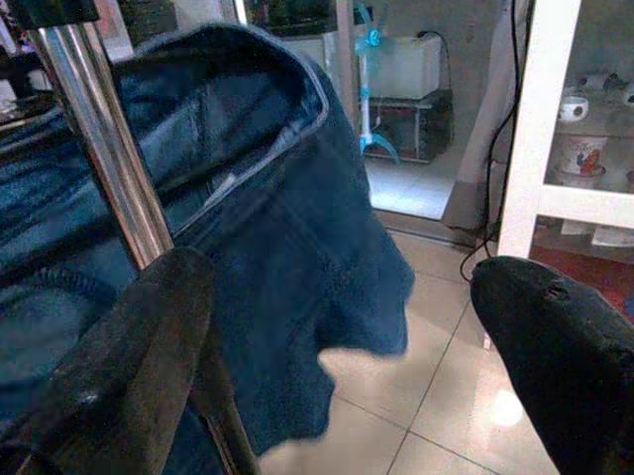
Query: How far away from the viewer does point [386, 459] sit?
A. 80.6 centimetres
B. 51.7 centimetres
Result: A
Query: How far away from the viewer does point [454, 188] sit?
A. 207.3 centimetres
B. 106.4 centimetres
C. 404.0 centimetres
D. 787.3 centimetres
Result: B
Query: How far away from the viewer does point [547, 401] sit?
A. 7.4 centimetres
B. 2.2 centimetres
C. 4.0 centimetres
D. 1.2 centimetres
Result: A
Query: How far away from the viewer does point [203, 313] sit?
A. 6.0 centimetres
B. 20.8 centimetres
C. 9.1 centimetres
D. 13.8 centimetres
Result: C
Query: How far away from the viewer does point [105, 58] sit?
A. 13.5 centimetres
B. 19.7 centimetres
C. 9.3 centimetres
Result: A
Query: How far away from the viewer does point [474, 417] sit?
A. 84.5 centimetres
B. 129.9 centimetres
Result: A
